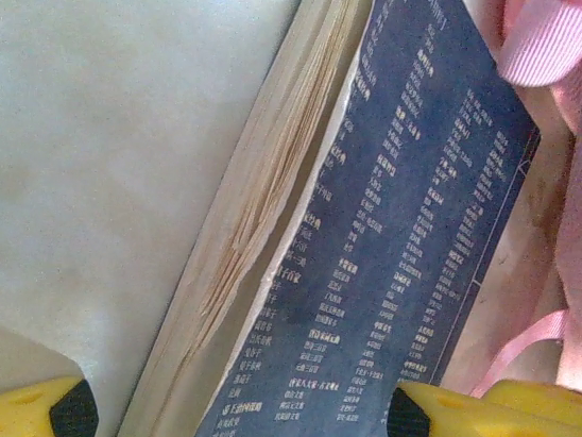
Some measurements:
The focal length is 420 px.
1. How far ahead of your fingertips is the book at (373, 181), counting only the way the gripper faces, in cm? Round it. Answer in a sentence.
Depth-wise, along the approach, the book at (373, 181) lies in front of the fingers by 5 centimeters.
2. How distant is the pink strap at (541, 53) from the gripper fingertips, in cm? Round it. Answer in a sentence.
The distance separating the pink strap at (541, 53) from the fingertips is 14 centimeters.
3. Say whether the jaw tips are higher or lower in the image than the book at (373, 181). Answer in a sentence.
The jaw tips are lower in the image.
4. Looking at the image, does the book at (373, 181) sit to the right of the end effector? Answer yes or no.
Yes
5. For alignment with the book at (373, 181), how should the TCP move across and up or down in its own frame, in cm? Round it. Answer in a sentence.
In the end effector's frame, pointing the fingers straight at the book at (373, 181) calls for a shift of 4 centimeters right and 4 centimeters up.
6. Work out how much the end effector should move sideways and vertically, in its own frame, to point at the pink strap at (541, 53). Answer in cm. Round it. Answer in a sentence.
To line the gripper up with the pink strap at (541, 53) in its own frame, it should move 10 centimeters right and 7 centimeters up.
